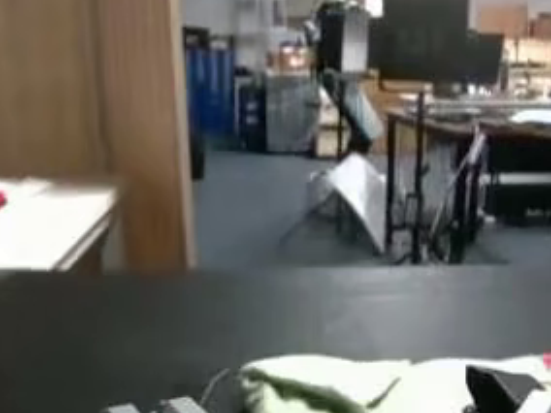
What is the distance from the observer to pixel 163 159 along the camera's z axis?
3.771 feet

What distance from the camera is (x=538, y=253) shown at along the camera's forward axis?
330.9 cm

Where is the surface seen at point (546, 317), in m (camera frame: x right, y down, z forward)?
(0.246, 0.100, 0.555)

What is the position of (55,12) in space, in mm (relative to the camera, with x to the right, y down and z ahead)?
(-462, -409, 1404)

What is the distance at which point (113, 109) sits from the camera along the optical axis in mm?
1412

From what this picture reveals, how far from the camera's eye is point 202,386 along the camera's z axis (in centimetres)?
45.5

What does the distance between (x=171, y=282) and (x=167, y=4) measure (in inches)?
20.92

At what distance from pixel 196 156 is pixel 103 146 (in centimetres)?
391.1

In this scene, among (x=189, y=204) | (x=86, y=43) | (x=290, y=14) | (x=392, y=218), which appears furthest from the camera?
(x=290, y=14)

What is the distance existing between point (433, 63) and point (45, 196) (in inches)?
62.37

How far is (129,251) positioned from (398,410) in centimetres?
107.1

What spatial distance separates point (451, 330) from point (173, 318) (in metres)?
0.243

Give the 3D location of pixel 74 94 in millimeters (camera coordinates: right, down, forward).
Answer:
(-440, -247, 1460)

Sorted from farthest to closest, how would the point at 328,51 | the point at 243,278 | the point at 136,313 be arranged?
1. the point at 328,51
2. the point at 243,278
3. the point at 136,313

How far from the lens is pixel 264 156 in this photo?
6470 mm

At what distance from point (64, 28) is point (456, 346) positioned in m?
1.198

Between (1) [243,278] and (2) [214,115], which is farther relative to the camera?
(2) [214,115]

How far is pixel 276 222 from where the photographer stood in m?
3.976

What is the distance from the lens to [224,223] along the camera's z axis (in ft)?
13.116

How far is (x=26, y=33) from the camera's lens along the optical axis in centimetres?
139.9

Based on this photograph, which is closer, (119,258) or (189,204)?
(189,204)

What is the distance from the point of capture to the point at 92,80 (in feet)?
4.805

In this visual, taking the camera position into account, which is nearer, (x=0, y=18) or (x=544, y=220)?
(x=0, y=18)
